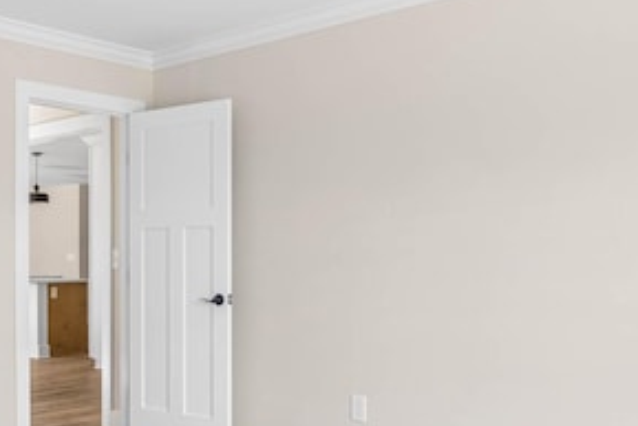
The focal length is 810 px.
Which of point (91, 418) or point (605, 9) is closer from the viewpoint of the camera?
point (605, 9)

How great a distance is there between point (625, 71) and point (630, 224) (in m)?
0.60

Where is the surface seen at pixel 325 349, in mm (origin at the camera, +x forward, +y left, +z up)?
(4255, -27, -717)

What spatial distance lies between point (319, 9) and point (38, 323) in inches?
243

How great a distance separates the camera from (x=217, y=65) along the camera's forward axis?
482 centimetres

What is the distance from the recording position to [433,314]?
391cm

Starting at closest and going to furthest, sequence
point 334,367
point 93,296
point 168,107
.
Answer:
point 334,367
point 168,107
point 93,296

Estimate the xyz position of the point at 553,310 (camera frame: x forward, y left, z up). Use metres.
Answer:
(3.59, -0.96, -0.42)

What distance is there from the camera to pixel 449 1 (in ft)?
13.0

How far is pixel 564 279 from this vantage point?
3.57 metres

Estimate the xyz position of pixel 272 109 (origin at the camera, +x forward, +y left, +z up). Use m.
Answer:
(4.57, 0.27, 0.57)

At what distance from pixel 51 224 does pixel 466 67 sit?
7.37m

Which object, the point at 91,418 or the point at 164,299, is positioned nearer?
the point at 164,299

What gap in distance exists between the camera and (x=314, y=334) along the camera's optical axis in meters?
4.30

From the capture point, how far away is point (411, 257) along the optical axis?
3.99 metres

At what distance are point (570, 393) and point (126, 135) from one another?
2891 mm

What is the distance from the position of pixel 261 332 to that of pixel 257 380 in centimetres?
28

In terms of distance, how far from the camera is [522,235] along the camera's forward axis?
145 inches

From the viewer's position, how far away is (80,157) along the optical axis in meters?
9.59

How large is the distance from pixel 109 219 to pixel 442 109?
102 inches

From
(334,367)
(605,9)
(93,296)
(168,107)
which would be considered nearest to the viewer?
(605,9)

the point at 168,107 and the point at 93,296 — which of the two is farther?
the point at 93,296

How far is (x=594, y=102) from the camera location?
11.6 feet
